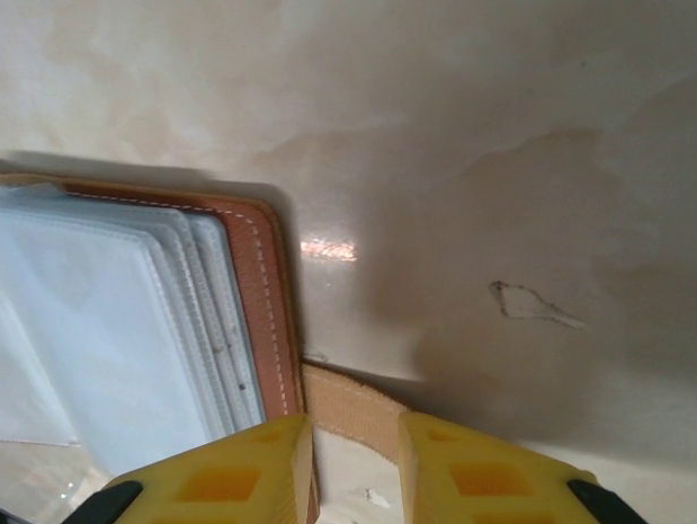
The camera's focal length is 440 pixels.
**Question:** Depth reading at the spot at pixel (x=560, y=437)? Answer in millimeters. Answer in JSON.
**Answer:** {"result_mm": 88}

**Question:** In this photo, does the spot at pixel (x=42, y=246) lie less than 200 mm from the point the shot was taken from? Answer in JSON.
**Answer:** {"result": true}

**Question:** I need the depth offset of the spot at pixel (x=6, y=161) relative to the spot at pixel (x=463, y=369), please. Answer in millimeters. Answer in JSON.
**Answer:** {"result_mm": 25}

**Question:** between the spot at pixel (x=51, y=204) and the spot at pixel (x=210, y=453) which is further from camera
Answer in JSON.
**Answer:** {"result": "spot at pixel (x=51, y=204)"}

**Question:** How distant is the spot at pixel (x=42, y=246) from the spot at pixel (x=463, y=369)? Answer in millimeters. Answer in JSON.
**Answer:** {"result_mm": 96}

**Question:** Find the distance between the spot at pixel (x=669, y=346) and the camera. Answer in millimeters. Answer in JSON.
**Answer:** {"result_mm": 71}

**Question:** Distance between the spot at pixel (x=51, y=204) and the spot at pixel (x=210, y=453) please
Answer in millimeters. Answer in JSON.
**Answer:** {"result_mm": 69}

